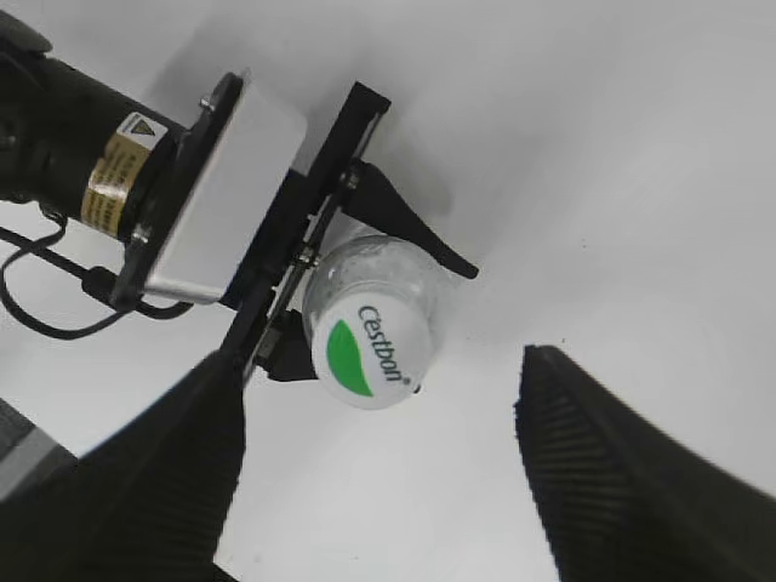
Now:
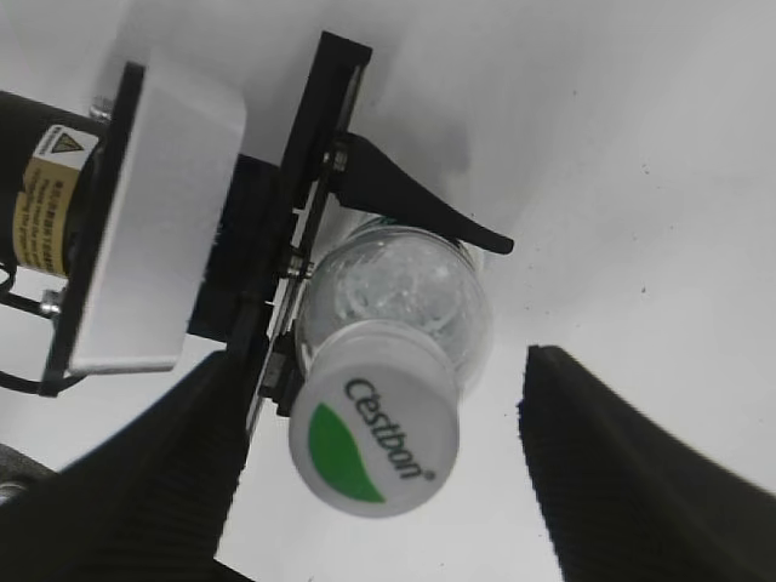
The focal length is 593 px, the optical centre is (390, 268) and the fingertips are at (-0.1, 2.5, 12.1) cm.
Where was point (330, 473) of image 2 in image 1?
[339, 372]
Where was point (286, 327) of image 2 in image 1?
[284, 311]
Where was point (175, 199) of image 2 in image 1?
[249, 175]
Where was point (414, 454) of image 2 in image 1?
[397, 364]
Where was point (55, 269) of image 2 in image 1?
[109, 226]
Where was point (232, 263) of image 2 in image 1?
[261, 241]
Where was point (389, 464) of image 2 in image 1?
[380, 369]
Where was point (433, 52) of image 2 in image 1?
[436, 115]
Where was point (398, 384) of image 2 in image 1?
[394, 314]
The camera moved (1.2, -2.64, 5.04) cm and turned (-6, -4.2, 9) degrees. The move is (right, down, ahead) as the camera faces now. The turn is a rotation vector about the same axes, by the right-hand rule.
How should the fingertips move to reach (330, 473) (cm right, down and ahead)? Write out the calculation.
Match in image 1: (339, 372)
Lens distortion: small
Without the rotation = (339, 372) rotated by (6, 4.2, -9) degrees = (395, 312)
Shift in y = 312 - 473 = -161 px
Pixels from centre = 312 - 268 = 44 px
Depth = (focal length * move down - pixels from centre * move ahead) / shift = (593 * (-2.64) - 44 * 5.04) / (-161) = (-1565.52 - 221.76) / (-161) = -1787.28 / (-161) = 11.1 cm
Right of the camera = (x - centre x) * depth / focal length = (330 - 390) * 11.1 / 593 = -1.1 cm
Down from the camera = (y - centre y) * depth / focal length = (473 - 268) * 11.1 / 593 = 3.8 cm
Offset = (right, down, depth) - fingertips = (-1.1, 3.8, 11.1) - (-0.1, 2.5, 12.1) = (-1.0, 1.3, -1.0) cm
If I closed now, would that point be between the fingertips? yes
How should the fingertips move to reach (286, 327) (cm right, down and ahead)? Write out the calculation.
Match in image 1: (284, 311)
Lens distortion: small
Without the rotation = (284, 311) rotated by (6, 4.2, -9) degrees = (332, 261)
Shift in y = 261 - 327 = -66 px
Pixels from centre = 261 - 268 = -7 px
Depth = (focal length * move down - pixels from centre * move ahead) / shift = (593 * (-2.64) - (-7) * 5.04) / (-66) = (-1565.52 - (-35.28)) / (-66) = -1530.24 / (-66) = 23.2 cm
Right of the camera = (x - centre x) * depth / focal length = (286 - 390) * 23.2 / 593 = -4.1 cm
Down from the camera = (y - centre y) * depth / focal length = (327 - 268) * 23.2 / 593 = 2.3 cm
Offset = (right, down, depth) - fingertips = (-4.1, 2.3, 23.2) - (-0.1, 2.5, 12.1) = (-4.0, -0.2, 11.1) cm
If I closed now, would that point be between the fingertips? no
